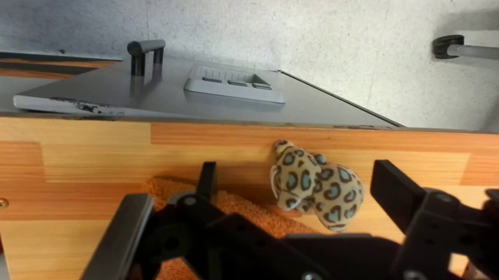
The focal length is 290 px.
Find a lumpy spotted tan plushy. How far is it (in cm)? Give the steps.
Location: (322, 188)
Edge pixels: (270, 169), (360, 206)
Size in pixels = √((360 - 270)² + (206 - 169)²) = 97 px
Actual size ≈ 6.3 cm
Distance from the camera = focal length · actual size / size in pixels = 290 · 6.3 / 97 = 18.8 cm
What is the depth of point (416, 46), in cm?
81.5
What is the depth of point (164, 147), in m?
0.20
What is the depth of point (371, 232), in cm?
24.4
